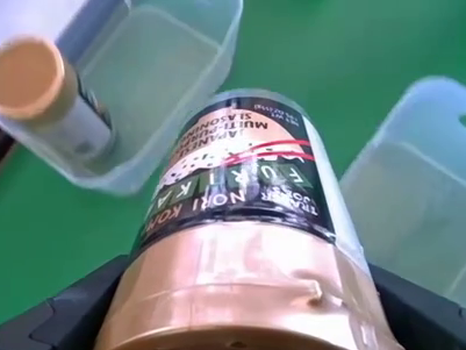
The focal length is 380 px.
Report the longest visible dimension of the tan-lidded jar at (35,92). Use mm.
105 mm
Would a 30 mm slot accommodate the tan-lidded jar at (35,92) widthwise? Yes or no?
no
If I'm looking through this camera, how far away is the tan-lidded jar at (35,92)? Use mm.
247 mm
